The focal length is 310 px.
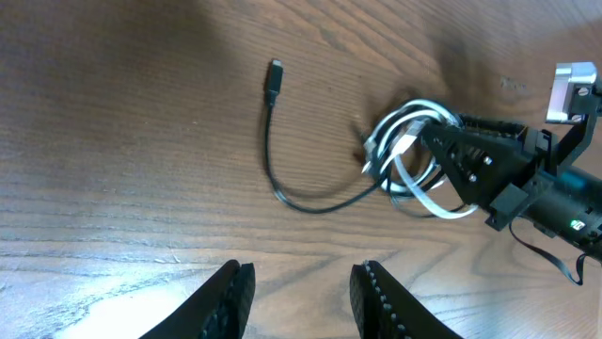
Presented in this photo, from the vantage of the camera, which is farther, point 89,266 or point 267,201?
point 267,201

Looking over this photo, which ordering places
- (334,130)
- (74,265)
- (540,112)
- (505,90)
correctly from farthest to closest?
1. (540,112)
2. (505,90)
3. (334,130)
4. (74,265)

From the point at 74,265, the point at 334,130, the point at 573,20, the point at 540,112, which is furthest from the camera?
the point at 573,20

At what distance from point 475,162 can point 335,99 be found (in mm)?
129

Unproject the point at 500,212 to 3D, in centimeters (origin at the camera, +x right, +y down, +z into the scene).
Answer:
(15.8, 3.4, 24.3)

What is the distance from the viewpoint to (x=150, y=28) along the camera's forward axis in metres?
0.187

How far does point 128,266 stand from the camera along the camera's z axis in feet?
0.608

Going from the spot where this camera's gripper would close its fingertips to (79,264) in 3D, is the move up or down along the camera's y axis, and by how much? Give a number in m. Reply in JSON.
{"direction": "down", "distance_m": 0.020}

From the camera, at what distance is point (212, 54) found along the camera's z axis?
0.208 m

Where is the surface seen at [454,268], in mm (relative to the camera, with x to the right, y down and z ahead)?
(189, 123, 379)

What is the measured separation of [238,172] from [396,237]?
0.609ft

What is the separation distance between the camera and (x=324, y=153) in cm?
26.3

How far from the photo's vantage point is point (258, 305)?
23.4 cm

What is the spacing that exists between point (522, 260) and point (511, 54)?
0.320 metres

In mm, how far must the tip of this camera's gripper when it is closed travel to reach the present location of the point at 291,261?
158

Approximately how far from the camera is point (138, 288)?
0.189 m

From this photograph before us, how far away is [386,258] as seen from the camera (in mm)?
310

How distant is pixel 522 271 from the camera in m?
0.487

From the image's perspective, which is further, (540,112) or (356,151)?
(540,112)

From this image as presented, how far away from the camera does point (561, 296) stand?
58.2 centimetres

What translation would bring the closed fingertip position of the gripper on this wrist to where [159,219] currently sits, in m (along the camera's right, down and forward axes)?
(-0.091, -0.002, 0.098)

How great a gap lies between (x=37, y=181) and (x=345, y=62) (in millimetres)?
234

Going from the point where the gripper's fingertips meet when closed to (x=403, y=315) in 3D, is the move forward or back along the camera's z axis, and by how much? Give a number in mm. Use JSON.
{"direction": "back", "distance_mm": 34}

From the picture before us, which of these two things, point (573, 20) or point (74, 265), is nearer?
point (74, 265)

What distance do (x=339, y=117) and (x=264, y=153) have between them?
79mm

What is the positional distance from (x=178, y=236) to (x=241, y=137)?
80 mm

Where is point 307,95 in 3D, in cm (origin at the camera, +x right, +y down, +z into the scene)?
(0.3, -6.1, 25.1)
